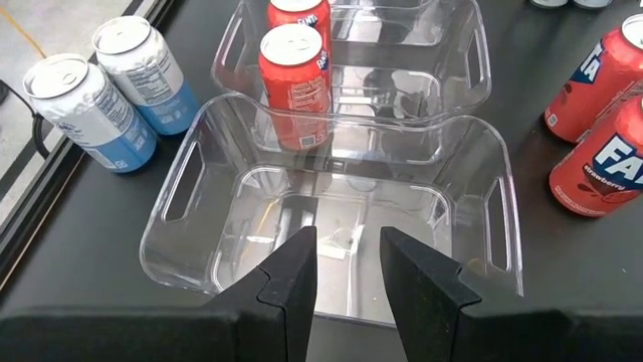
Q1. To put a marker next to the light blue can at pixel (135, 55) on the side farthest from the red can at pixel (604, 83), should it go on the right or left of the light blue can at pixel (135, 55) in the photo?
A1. Left.

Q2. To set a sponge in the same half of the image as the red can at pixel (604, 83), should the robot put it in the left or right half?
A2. Right.

